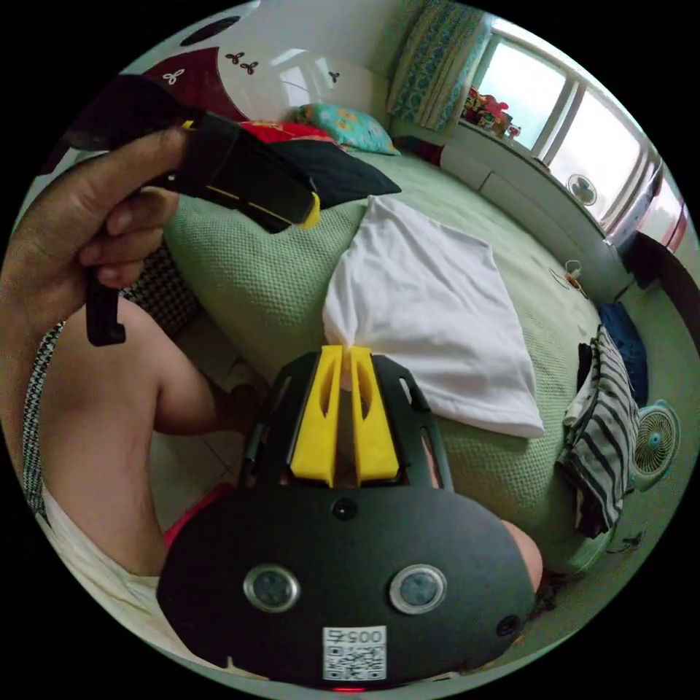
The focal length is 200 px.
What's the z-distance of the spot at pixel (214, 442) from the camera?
21.1 inches
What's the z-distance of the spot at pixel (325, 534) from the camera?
1.5 inches
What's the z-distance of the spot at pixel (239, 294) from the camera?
10.2 inches
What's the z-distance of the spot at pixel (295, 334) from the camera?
9.3 inches
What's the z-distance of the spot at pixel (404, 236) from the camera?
12.2 inches
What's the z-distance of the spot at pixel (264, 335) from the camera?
10.0 inches
